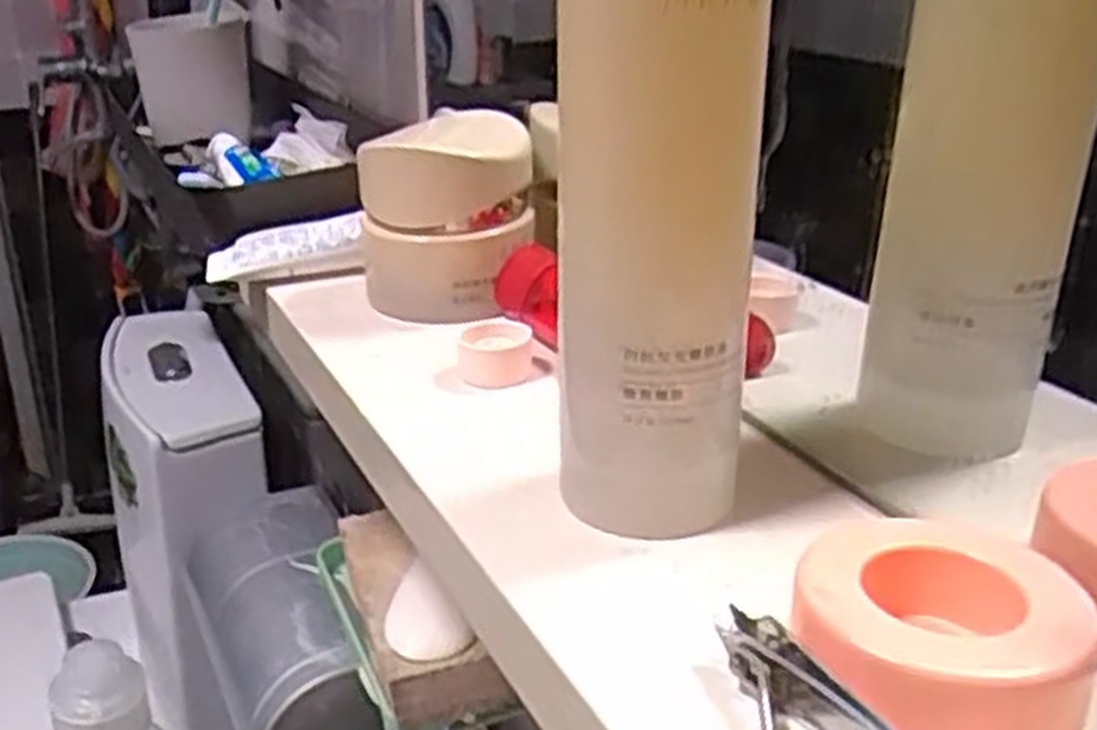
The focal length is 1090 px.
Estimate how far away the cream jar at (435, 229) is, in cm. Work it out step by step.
Endpoints: (445, 110), (445, 323)
Real span ≈ 7.8 cm
Apparent span = 323 − 110 = 213 px
Distance = focal length × real span / apparent span = 1090 × 7.8 / 213 = 39.9 cm
